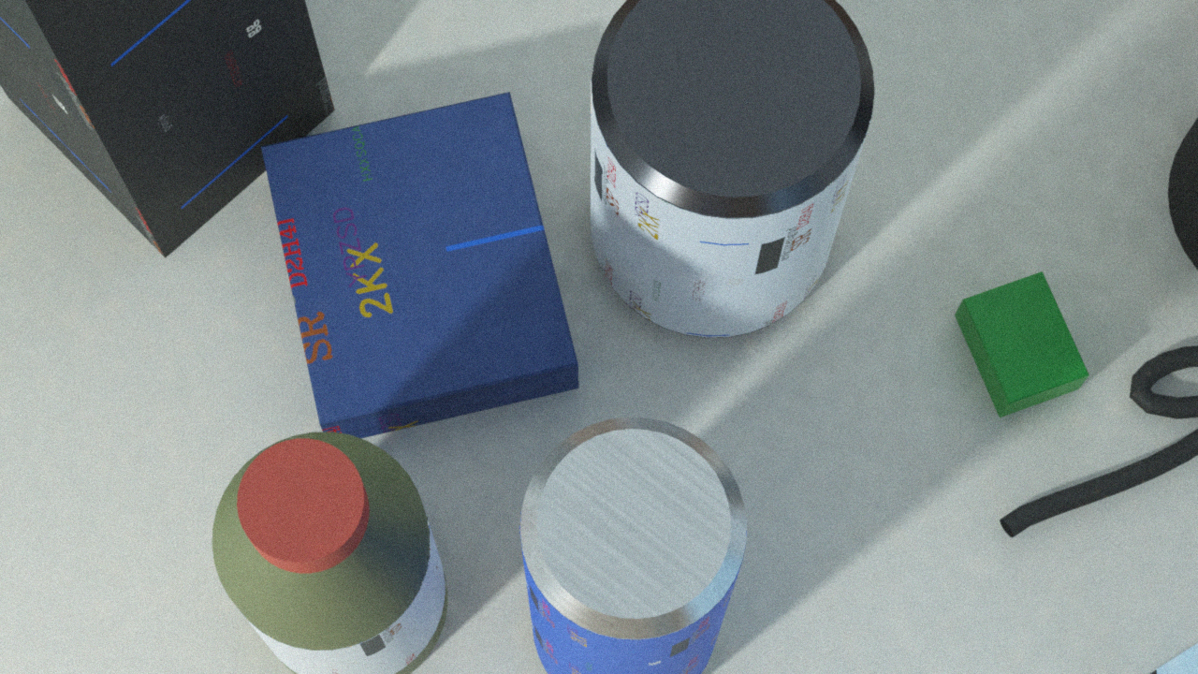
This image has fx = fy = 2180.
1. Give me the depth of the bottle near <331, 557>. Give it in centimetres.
51
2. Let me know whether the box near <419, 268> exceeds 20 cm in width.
No.
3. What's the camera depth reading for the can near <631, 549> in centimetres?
50
